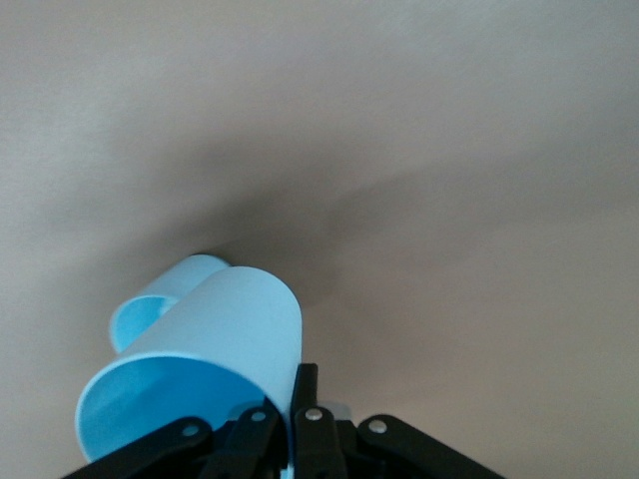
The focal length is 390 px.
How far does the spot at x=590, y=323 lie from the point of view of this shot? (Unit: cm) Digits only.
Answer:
32.1
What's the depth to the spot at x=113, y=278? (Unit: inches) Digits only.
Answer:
13.3
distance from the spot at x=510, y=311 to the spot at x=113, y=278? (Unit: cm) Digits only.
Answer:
34.3
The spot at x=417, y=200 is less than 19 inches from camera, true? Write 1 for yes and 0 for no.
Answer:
1
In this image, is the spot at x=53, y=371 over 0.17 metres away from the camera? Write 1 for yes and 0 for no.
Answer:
1
